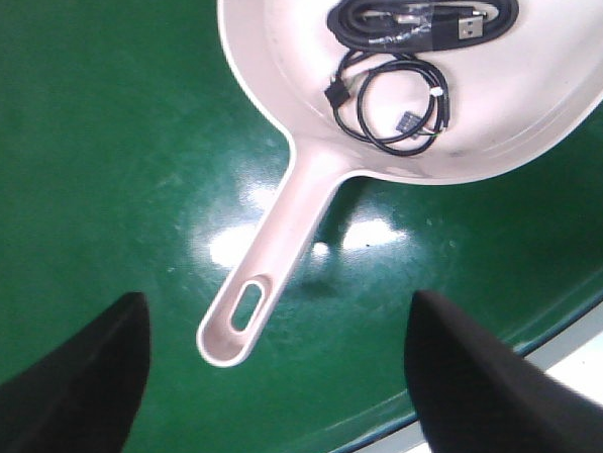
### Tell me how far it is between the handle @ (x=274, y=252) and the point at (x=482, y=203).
13.1 centimeters

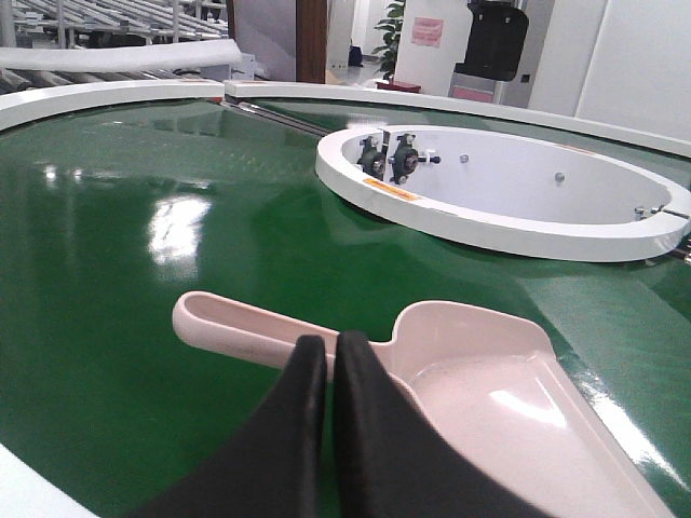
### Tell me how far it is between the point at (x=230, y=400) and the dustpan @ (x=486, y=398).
17.4 centimeters

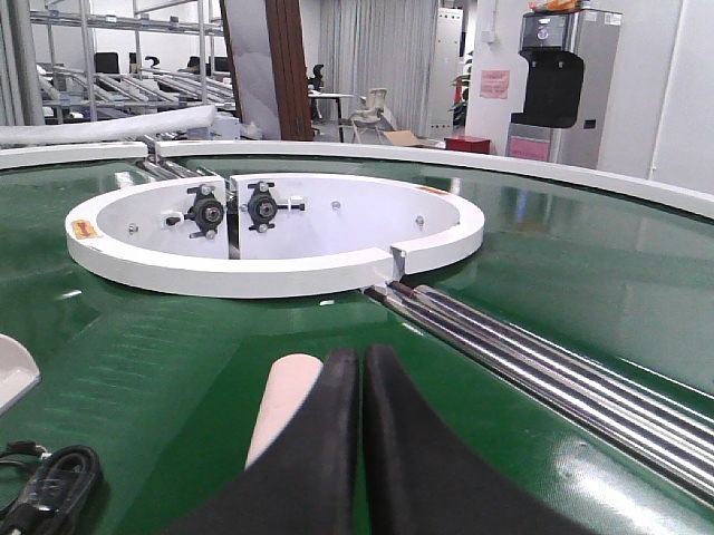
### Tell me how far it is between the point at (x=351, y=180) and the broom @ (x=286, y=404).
84.9 centimeters

